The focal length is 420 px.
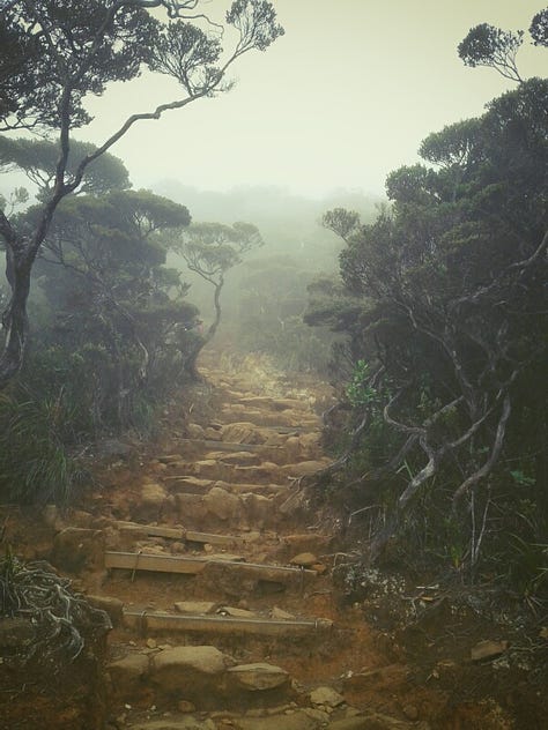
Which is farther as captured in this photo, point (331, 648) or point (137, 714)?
point (331, 648)

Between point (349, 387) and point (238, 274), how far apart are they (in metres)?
23.9

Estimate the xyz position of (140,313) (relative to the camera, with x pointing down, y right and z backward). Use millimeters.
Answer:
(-1726, -4480, -14172)

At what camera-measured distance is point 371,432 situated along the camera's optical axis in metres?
7.82

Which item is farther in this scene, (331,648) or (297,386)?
(297,386)

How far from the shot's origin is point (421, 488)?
6273 mm

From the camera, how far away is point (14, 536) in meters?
5.77

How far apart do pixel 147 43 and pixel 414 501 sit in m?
10.1

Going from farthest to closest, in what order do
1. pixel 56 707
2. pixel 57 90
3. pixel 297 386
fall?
pixel 297 386 > pixel 57 90 > pixel 56 707

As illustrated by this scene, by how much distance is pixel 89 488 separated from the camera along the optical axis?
736 centimetres

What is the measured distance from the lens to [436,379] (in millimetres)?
7816

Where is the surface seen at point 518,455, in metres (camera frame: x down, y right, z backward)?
(1.36, 3.67, -6.33)

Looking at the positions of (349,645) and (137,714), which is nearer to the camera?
(137,714)

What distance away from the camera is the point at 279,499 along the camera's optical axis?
786 centimetres

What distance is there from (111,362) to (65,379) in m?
2.08

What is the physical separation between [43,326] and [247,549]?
9.61 metres

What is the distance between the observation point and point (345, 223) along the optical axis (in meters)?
10.3

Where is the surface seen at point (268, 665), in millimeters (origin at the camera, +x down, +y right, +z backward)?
(3117, -54, -4371)

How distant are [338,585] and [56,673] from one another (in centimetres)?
343

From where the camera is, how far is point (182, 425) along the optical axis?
11.5 m

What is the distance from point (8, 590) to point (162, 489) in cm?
382

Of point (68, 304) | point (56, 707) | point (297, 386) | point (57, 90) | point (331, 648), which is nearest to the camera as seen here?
point (56, 707)

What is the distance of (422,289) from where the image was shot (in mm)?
7500
